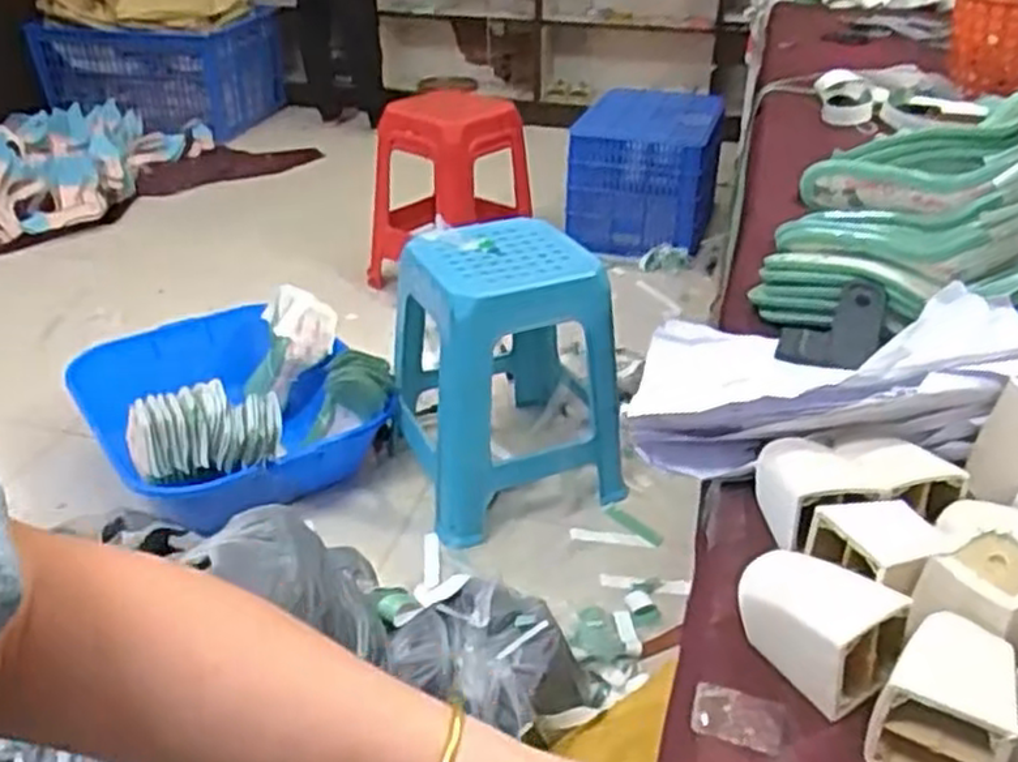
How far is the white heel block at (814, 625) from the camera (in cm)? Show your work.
Opposite edges: (736, 593), (894, 665)
Physical span ≈ 9.6 cm
Span in the image = √((894 − 736)² + (665 − 593)²) = 174 px
Focal length ≈ 890 px
Depth = focal length × physical span ÷ span in the image = 890 × 9.6 ÷ 174 = 49.1 cm
